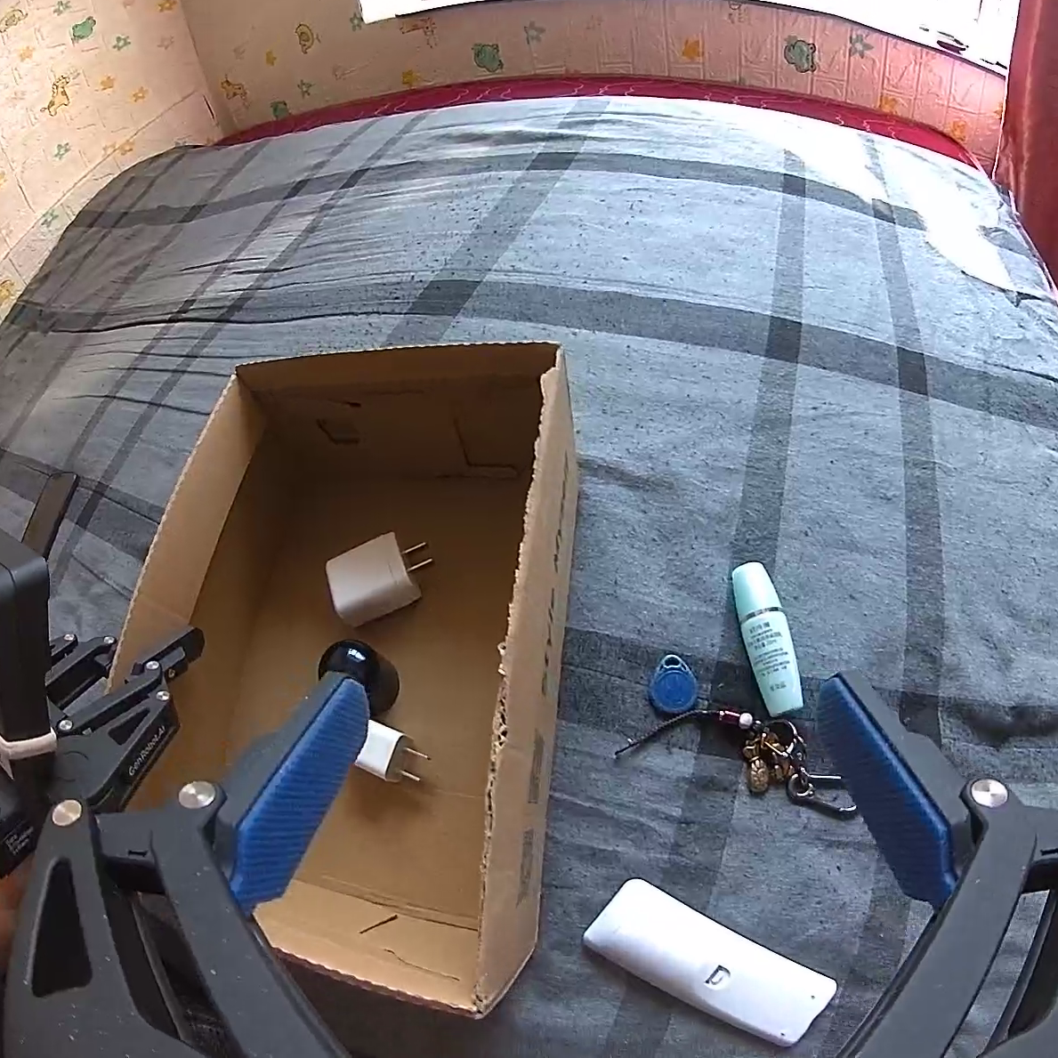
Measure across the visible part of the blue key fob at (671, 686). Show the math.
Physical span ≈ 3.2 cm
Edge pixels: (659, 660), (683, 713)
Apparent span = √((683 − 659)² + (713 − 660)²) = 58 px
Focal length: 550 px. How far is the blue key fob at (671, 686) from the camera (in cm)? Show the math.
Distance from the camera = focal length × physical span / apparent span = 550 × 3.2 / 58 = 30.3 cm
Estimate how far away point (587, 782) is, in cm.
26.2
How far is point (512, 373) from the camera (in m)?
0.280
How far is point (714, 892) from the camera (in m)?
0.227
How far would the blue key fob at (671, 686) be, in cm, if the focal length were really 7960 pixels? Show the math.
Distance from the camera = focal length × physical span / apparent span = 7960 × 3.2 / 58 = 439.2 cm
